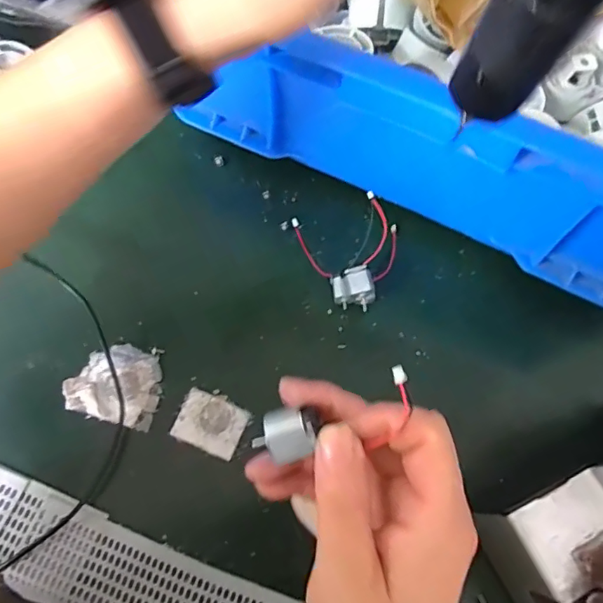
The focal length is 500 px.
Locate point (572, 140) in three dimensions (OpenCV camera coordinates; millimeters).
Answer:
(146, -87, 271)

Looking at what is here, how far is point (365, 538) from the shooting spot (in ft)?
0.566

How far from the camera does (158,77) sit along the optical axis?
0.211 m

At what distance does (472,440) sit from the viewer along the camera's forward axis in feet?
1.201

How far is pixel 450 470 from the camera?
0.572 ft

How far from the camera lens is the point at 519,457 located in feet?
1.162

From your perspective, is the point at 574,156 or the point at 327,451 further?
the point at 574,156

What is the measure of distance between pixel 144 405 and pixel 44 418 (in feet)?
0.395

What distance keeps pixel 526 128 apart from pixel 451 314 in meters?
0.158

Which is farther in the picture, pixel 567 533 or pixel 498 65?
pixel 567 533

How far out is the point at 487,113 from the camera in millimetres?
215

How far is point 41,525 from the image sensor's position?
1.060 feet

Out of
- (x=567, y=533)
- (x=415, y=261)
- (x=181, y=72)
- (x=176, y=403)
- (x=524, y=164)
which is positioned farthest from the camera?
(x=415, y=261)

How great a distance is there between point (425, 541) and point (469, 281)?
268mm

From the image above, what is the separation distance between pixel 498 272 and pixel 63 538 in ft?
1.201

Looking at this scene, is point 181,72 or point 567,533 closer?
point 181,72

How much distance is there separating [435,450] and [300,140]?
28.6cm

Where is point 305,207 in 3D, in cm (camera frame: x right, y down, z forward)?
(0.3, -7.9, 41.9)

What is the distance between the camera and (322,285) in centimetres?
39.3

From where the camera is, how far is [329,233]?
0.411 m

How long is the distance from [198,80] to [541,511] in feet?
0.904

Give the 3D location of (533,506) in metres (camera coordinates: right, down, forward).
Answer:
(0.124, 0.110, 0.269)

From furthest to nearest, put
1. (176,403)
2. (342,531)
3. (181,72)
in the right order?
(176,403)
(181,72)
(342,531)
